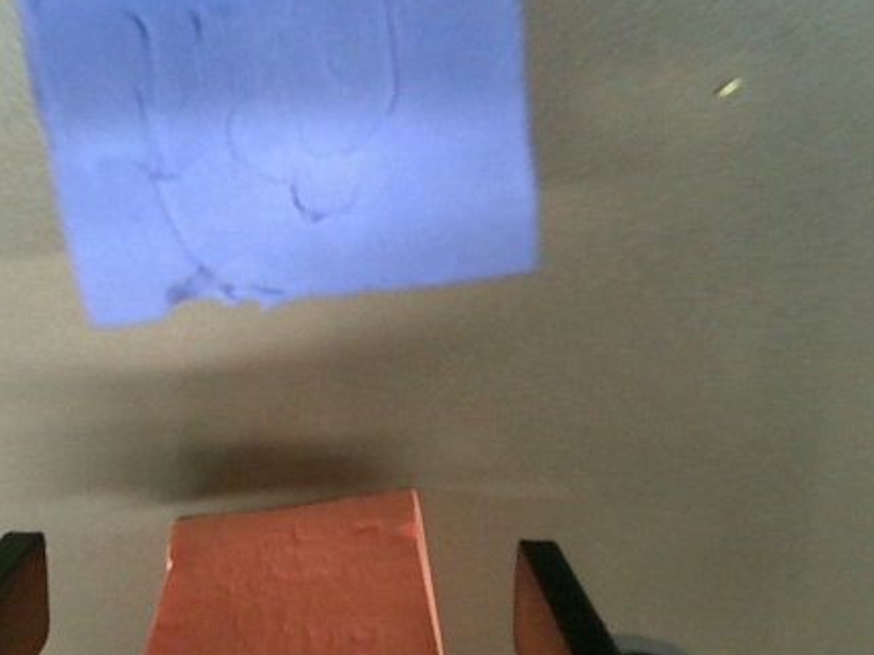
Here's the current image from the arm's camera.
> From the gripper's perspective, how far above or below its aim is the orange block located at 296,625? Reply in plain English.
0.4 centimetres down in the wrist view.
> Please tell me if, in the camera image, the end effector must shift up or down to be aimed at the purple-blue block located at 277,68. Reply in plain English.
In the picture, up.
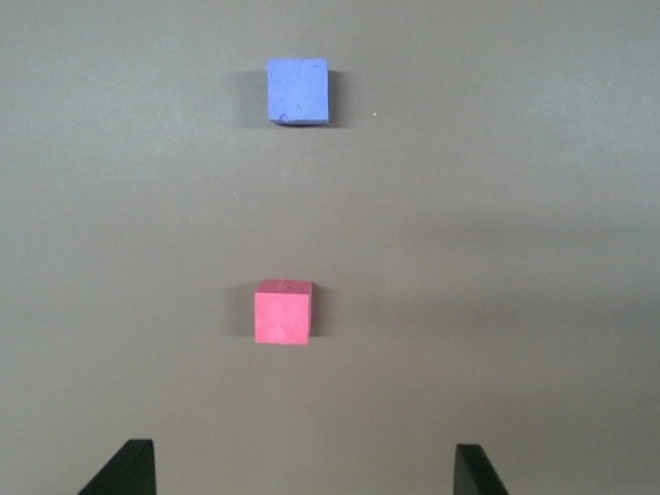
> From the gripper's perspective, how far above or below its aim is the purple-blue cube located at 298,89? Reply in plain English.
22.2 centimetres up in the wrist view.
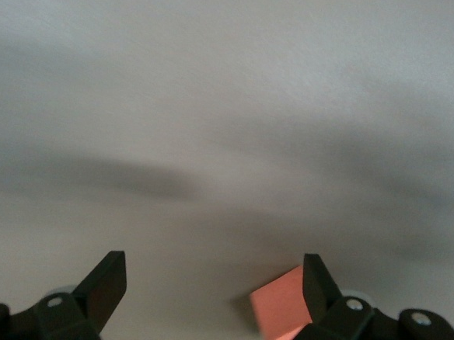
> From the gripper's perspective, how far above or below its aim is the orange block located at 280,310? Reply in plain English.
8.1 centimetres down in the wrist view.
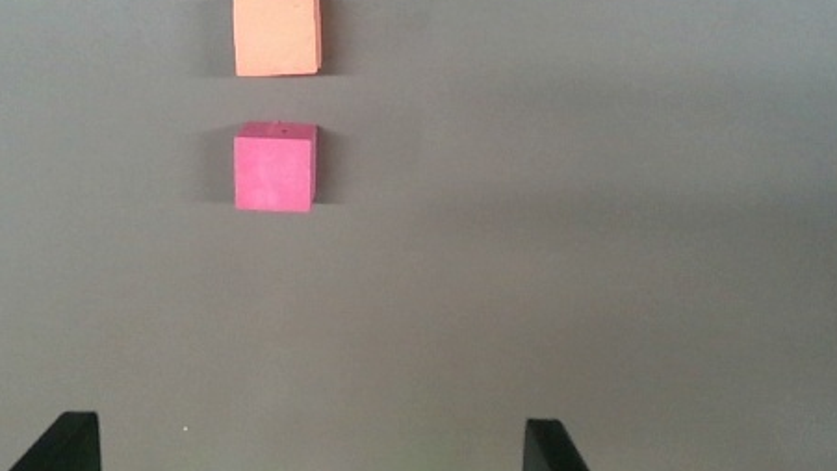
> From the gripper's perspective, how far above or below its aim is the orange block located at 277,32? Reply in plain English.
14.4 centimetres up in the wrist view.
